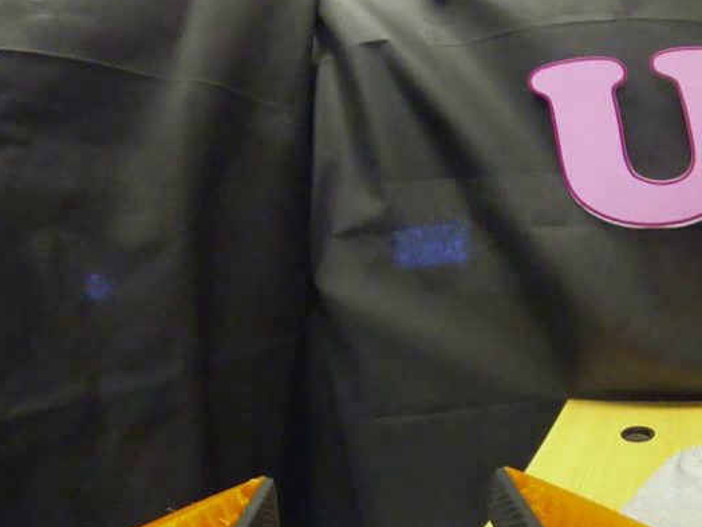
The estimated depth of pixel [430, 487] from the camera is 26.7 inches.
Comparing how far pixel [690, 470] and pixel [365, 228] are from the camera, the farther is pixel [365, 228].
Looking through the camera, pixel [449, 110] is about 25.6 inches away.
The estimated distance from pixel [449, 110] to pixel [430, 487] is 29.6 inches.
The segment joining pixel [131, 11] and pixel [365, 228] has a length of 20.1 inches.
A straight line from pixel [647, 411] to pixel [690, 470] would be 9.3 inches long.
